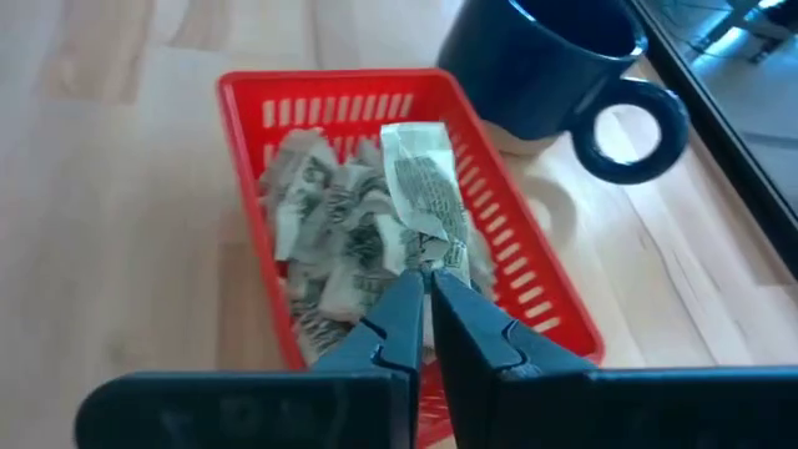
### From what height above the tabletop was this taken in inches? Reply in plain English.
It's 7.0 inches up.

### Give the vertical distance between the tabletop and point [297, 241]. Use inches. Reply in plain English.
Its height is 1.4 inches.

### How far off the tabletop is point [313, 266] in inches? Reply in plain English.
It's 1.4 inches up.

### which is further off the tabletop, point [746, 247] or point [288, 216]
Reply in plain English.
Point [288, 216] is higher.

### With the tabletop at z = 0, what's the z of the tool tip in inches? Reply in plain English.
The tips are 3.3 inches up.

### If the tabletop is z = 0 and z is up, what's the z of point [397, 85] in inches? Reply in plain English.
It's 2.1 inches up.

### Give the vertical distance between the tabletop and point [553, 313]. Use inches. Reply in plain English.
It's 1.7 inches up.

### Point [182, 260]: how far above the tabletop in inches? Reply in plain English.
It's 0.0 inches up.

